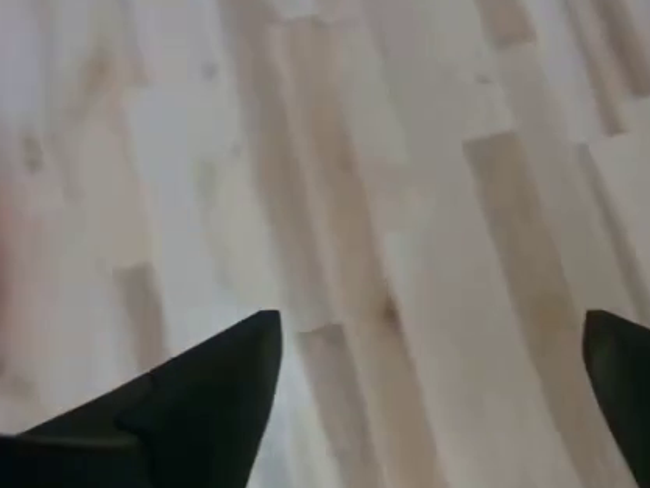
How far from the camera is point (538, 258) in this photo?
38.1 cm

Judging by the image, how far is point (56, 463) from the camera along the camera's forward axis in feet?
0.156

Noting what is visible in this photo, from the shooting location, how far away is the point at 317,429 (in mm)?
376

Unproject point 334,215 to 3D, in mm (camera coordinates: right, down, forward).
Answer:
(9, -22, 405)

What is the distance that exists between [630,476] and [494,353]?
133 millimetres

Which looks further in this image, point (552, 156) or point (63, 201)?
point (63, 201)

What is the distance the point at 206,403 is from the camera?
0.074m

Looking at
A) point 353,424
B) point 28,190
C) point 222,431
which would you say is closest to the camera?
point 222,431

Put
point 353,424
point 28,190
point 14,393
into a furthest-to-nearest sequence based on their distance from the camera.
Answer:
point 28,190
point 14,393
point 353,424

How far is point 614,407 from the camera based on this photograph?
8.9 centimetres

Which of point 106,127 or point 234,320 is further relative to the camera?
point 106,127

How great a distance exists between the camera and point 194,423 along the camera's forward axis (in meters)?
0.071

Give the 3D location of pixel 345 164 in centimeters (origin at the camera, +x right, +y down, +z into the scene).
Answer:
(1.7, -6.5, 41.2)

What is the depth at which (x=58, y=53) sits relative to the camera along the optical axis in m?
0.457

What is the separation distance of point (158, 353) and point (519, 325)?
0.907 feet

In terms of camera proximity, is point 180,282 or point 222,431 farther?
point 180,282

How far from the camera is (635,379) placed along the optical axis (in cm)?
8.1

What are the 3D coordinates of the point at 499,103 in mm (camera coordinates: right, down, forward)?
(146, -118, 408)

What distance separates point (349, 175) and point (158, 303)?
17.9 centimetres

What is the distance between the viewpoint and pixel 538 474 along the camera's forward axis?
0.352 metres

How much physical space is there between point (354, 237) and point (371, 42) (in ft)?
0.560

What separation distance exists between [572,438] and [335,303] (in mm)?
205

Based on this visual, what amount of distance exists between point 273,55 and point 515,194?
0.234 meters
